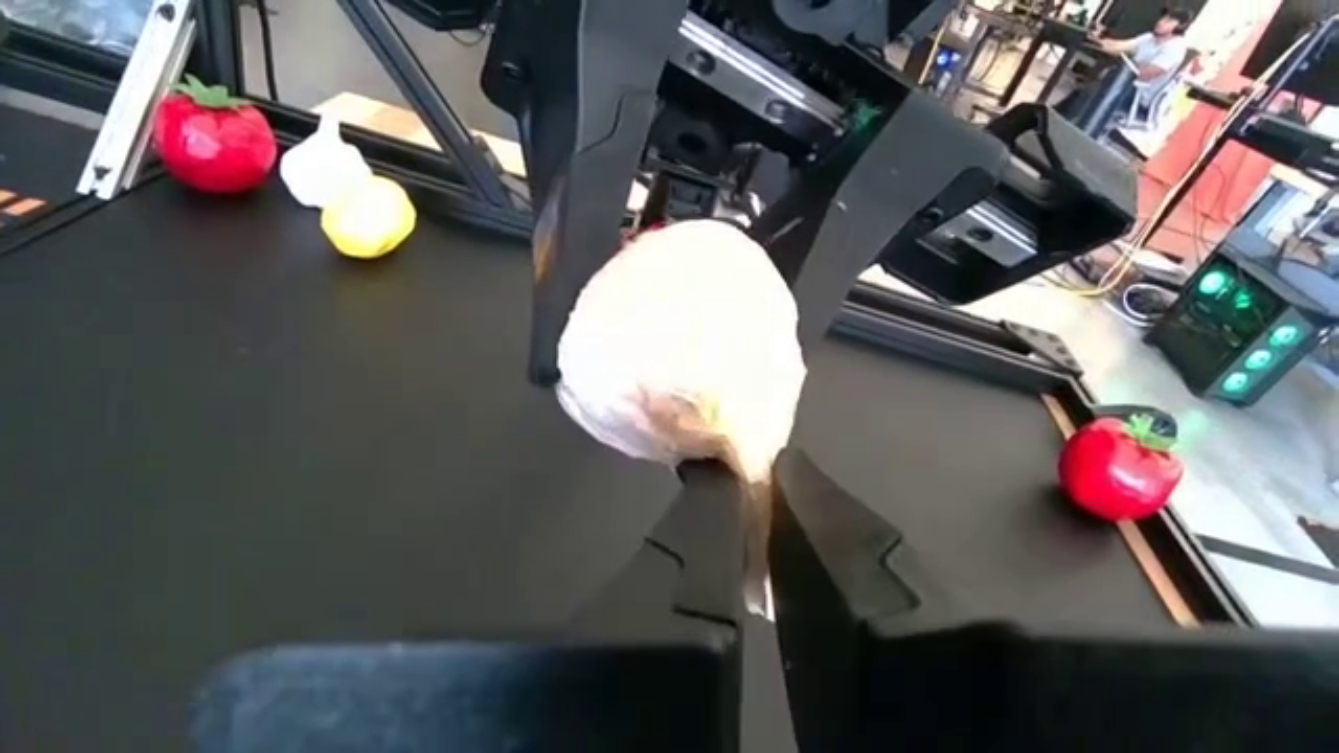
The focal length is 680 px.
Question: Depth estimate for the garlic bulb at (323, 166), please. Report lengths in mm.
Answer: About 463 mm

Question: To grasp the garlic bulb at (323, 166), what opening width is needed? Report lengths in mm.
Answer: About 53 mm

